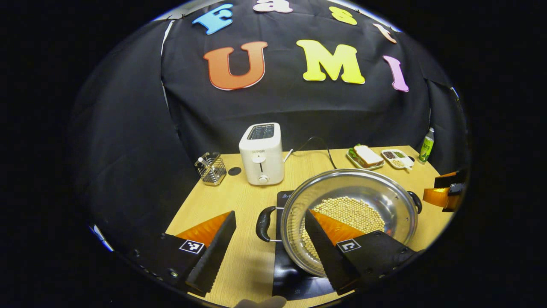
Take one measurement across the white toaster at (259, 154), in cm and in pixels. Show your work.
Actual span: about 10.9 cm
Opposite edges: (241, 156), (282, 152)
Apparent span = sqrt((282 - 241)^2 + (156 - 152)^2) = 41 px
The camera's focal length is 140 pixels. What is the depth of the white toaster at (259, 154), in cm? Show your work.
Depth = focal length * actual span / apparent span = 140 * 10.9 / 41 = 37.2 cm
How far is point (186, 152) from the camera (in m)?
0.635
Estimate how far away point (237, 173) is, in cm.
47.9
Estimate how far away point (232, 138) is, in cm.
62.6
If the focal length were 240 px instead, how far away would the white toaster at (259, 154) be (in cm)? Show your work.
Depth = focal length * actual span / apparent span = 240 * 10.9 / 41 = 63.8 cm
